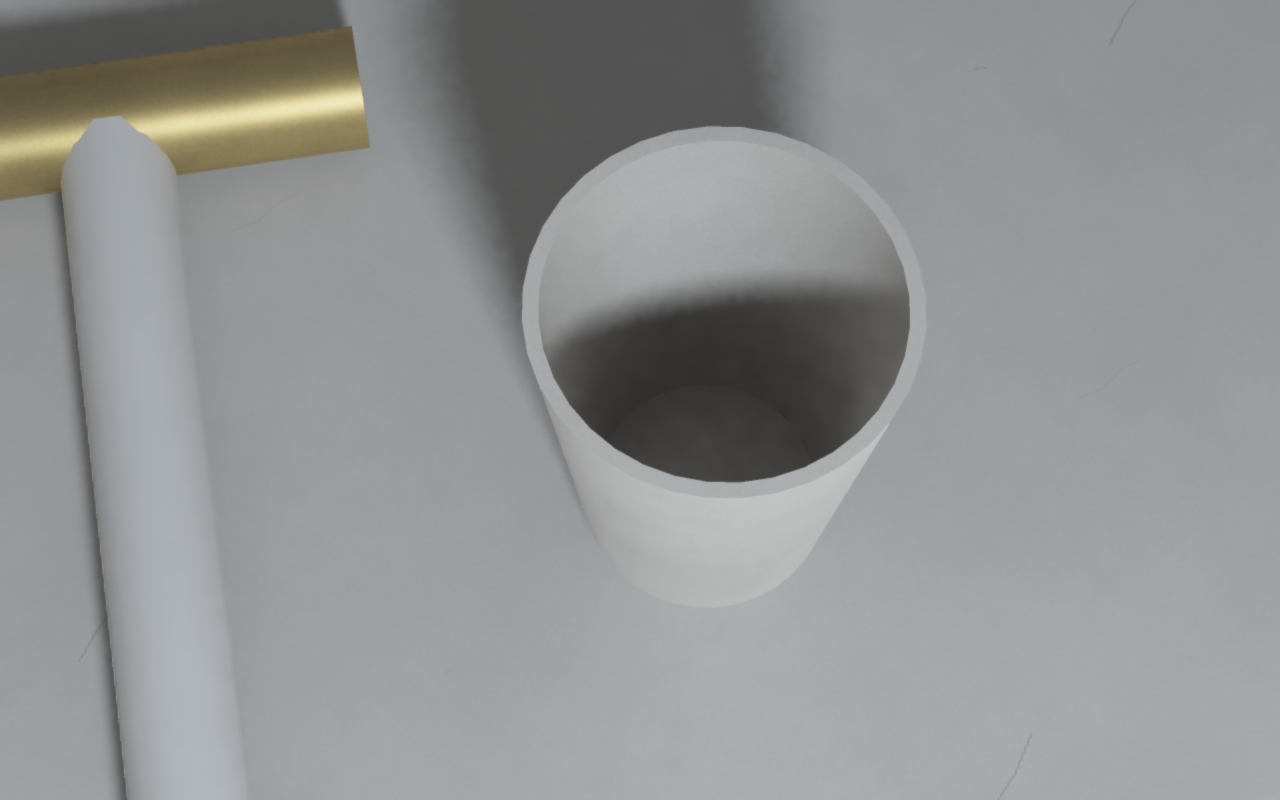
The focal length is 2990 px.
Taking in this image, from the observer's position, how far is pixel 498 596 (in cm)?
63.2

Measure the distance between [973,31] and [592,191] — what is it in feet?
0.518

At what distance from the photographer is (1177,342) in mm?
656

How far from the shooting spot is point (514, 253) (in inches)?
26.04

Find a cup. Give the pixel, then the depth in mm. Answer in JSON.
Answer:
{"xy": [720, 352], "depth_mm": 633}

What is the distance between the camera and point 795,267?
594 mm

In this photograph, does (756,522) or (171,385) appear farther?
(171,385)

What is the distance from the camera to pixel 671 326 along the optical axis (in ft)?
2.038

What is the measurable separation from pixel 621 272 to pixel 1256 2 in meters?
0.186

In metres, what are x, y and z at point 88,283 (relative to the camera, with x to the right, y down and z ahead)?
(-0.116, -0.025, 0.632)

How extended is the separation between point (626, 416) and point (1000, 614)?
3.54 inches

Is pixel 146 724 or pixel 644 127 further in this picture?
pixel 644 127

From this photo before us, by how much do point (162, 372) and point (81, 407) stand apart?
0.105ft

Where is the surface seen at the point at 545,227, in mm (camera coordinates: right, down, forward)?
(-18, -32, 555)

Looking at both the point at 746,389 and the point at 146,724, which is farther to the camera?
the point at 746,389

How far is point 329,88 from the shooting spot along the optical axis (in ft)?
2.125

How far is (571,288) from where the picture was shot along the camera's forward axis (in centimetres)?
57.5

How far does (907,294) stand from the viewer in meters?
0.552
